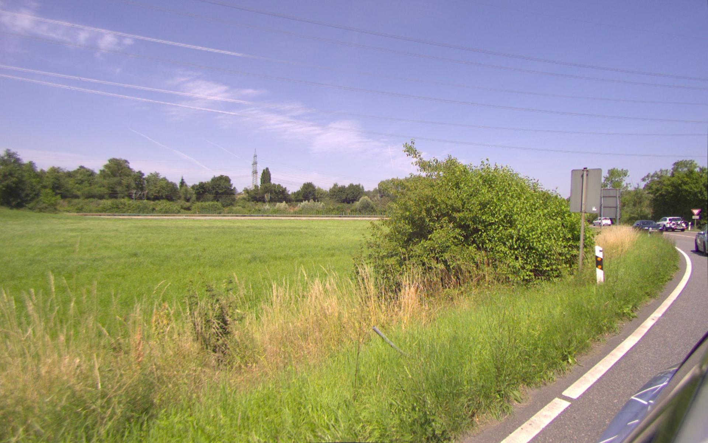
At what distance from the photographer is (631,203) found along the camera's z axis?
67575 millimetres

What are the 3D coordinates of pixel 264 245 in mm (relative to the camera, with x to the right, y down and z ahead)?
(-6582, 2113, 28434)

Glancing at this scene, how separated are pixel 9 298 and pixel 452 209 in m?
13.4

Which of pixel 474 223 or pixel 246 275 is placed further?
pixel 246 275

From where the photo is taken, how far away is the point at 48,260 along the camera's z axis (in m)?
18.3

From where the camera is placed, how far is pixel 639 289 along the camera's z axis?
22.9 feet

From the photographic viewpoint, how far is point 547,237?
401 inches

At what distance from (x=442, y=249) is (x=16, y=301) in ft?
40.0

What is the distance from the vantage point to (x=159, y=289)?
499 inches

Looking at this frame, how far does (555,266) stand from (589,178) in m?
3.61

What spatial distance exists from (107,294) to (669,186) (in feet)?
203

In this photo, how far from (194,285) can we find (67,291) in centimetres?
426

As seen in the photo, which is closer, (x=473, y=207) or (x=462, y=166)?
(x=473, y=207)

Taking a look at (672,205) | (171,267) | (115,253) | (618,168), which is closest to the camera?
(171,267)

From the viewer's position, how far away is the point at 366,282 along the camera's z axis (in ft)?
48.9

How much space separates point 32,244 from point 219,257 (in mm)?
15203

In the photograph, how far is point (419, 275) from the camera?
8664 millimetres

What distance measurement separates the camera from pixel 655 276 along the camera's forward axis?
8.53 m

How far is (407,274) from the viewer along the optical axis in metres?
8.14

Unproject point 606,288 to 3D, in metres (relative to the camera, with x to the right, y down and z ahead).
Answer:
(4.86, 1.30, 6.92)

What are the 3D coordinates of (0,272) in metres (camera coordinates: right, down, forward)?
(-14.61, 2.22, 15.32)

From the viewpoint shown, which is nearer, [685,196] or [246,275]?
[246,275]

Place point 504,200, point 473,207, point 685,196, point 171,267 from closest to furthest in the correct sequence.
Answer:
1. point 473,207
2. point 504,200
3. point 171,267
4. point 685,196
